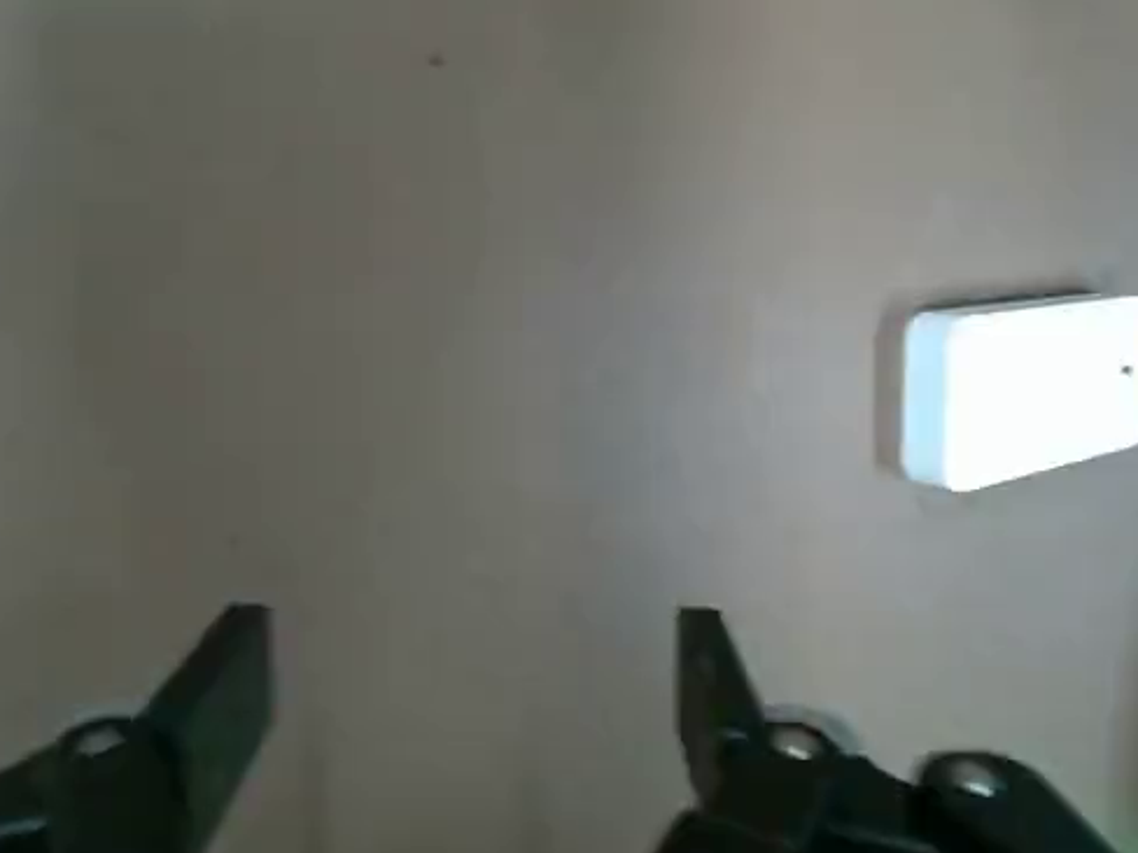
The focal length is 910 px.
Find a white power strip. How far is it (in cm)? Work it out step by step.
Location: (1022, 388)
Opposite edges: (1021, 300), (1035, 472)
Apparent size = sqrt((1035 - 1021)^2 + (472 - 300)^2) = 173 px
Real size ≈ 9.1 cm
Distance = focal length * real size / apparent size = 910 * 9.1 / 173 = 47.9 cm
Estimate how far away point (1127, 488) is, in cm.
57.4
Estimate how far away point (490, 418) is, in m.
0.330
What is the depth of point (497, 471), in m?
0.334
